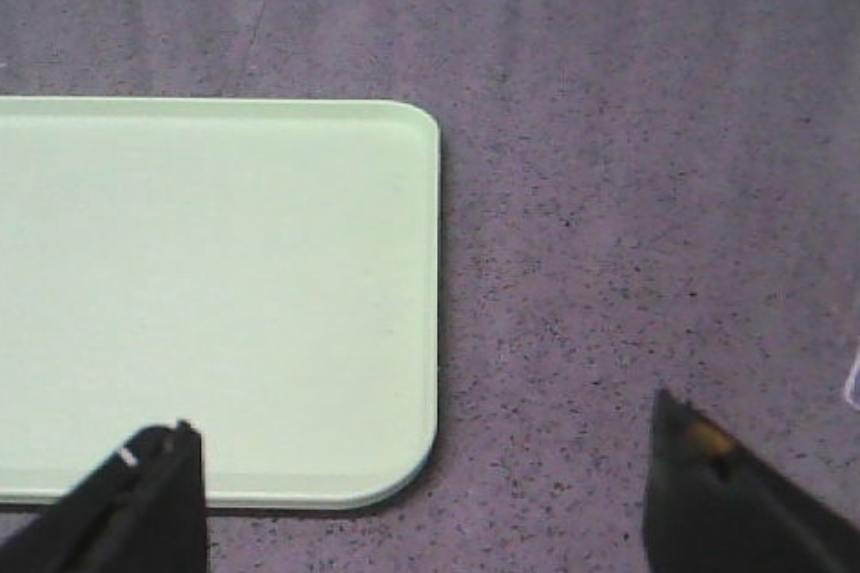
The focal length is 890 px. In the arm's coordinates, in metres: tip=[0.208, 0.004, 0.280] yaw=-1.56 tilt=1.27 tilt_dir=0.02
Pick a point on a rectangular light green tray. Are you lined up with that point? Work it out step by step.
Rectangular light green tray: at (64, 276)
Where the gripper would land if it went straight down: below the image
Error right in the image ≈ -0.165 m
Error up in the image ≈ 0.238 m
Image right, in the arm's axes = (cos(yaw), sin(yaw)) = (cos(-1.56), sin(-1.56)) = (0.011, -1.000)
Image up, in the arm's axes = (-sin(yaw), cos(yaw)) = (1.000, 0.011)
Move = error right × image right + error up × image up = -0.165 × (0.011, -1.000) + 0.238 × (1.000, 0.011) = (0.236, 0.168) m
New position = tip + move = (0.208, 0.004) + (0.236, 0.168) = (0.444, 0.172) m
Distance to move = √(0.236² + 0.168²) = 0.290 m
Lined up (within 0.02 m)? 0.290 ≥ 0.02, so no
